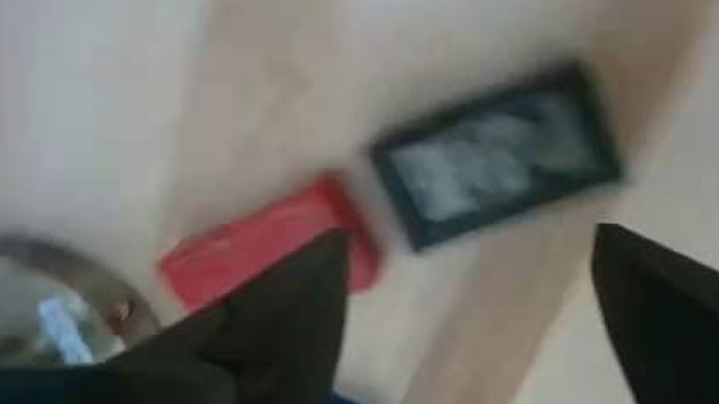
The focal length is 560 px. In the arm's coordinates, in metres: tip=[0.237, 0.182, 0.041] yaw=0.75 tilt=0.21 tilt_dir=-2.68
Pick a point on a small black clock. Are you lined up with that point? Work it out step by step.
Small black clock: pixel (515, 148)
Where the gripper would land: (499, 173)
Error right in the image ≈ 0.004 m
Error up in the image ≈ 0.007 m
Image right, in the arm's axes = (cos(yaw), sin(yaw)) = (cos(0.75), sin(0.75)) = (0.732, 0.682)
Image up, in the arm's axes = (-sin(yaw), cos(yaw)) = (-0.682, 0.732)
Move = error right × image right + error up × image up = 0.004 × (0.732, 0.682) + 0.007 × (-0.682, 0.732) = (-0.002, 0.008) m
Goal = tip + move = (0.237, 0.182) + (-0.002, 0.008) = (0.235, 0.190) m
Distance to move = √((-0.002)² + 0.008²) = 0.008 m
Lined up (within 0.02 m)? 0.008 < 0.02, so yes
